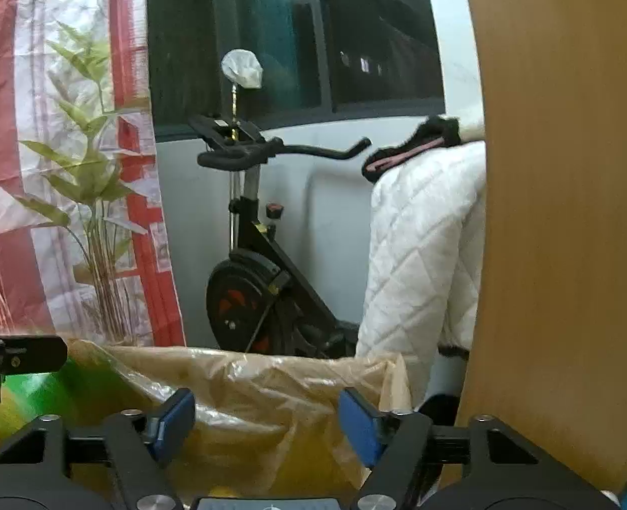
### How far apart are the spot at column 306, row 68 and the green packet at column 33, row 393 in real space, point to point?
Around 58.8 inches

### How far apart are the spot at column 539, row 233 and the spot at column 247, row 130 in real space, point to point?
Around 40.5 inches

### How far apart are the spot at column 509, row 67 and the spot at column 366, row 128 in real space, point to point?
Around 32.1 inches

